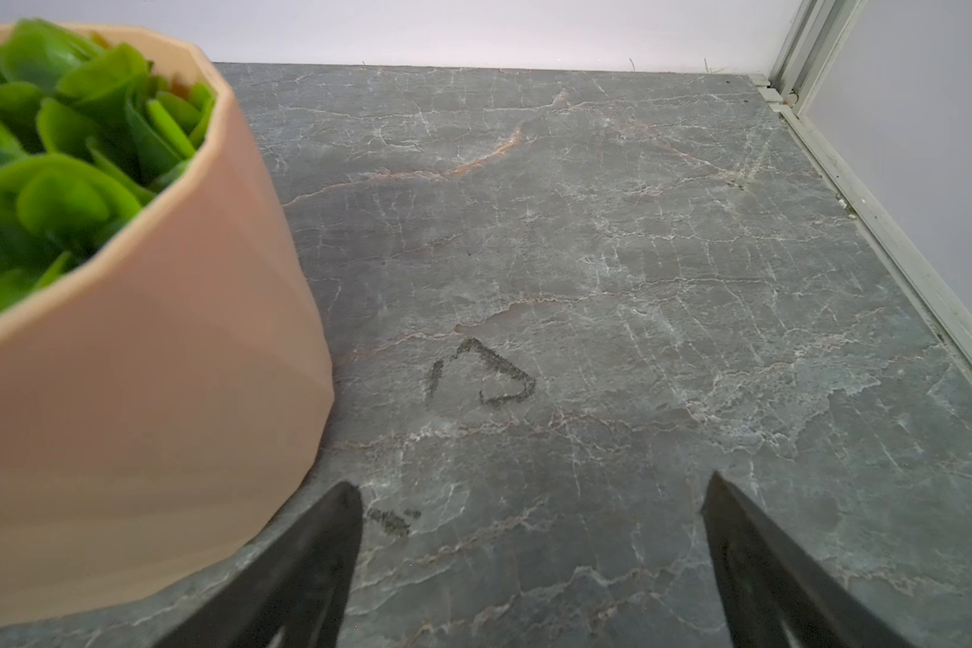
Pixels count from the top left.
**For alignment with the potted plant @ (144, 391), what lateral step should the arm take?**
From here, 78 millimetres left.

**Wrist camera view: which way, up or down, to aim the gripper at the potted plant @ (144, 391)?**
Direction: up.

